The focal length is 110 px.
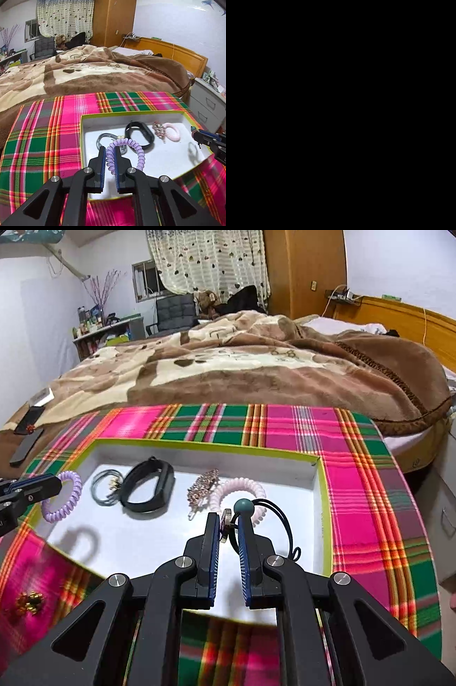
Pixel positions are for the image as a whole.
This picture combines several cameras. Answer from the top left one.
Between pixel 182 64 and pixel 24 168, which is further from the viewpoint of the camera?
pixel 182 64

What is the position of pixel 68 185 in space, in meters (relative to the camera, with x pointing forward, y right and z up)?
(0.057, -0.031, -0.050)

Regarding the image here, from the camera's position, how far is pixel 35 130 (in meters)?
0.19

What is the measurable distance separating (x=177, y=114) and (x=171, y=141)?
3.54 inches

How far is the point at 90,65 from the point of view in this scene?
81.0 centimetres

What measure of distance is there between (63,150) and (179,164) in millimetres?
229

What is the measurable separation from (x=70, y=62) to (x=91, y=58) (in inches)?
7.97

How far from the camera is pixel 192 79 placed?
0.82m

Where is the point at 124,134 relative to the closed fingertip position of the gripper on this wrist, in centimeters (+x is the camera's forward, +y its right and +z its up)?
(8.5, 2.6, 0.1)

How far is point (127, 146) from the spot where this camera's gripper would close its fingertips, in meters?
0.07

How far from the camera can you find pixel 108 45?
5.402 ft

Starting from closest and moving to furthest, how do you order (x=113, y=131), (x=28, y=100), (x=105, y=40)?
(x=113, y=131) → (x=28, y=100) → (x=105, y=40)

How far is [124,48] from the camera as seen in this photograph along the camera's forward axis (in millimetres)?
1462

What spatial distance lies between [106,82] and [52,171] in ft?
1.67

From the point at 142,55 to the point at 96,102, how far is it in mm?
943

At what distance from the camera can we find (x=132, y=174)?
66 millimetres

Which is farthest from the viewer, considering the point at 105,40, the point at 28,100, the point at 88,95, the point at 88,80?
the point at 105,40

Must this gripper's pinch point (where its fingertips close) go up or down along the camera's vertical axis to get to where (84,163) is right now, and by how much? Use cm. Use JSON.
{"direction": "down", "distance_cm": 3.1}

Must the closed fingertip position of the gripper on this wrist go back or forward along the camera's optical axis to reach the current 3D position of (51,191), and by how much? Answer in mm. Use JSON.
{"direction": "back", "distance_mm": 84}

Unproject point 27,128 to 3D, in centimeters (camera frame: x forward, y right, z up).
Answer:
(18.9, -19.9, -3.3)

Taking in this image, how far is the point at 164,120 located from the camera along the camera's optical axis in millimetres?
257

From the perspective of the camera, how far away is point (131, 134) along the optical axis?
0.22 metres

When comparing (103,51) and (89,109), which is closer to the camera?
(89,109)

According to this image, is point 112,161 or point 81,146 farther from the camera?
point 81,146

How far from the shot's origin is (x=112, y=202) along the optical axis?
11.1cm

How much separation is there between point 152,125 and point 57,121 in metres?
0.22

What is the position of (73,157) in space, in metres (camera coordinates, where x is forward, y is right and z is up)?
(0.162, -0.067, -0.075)
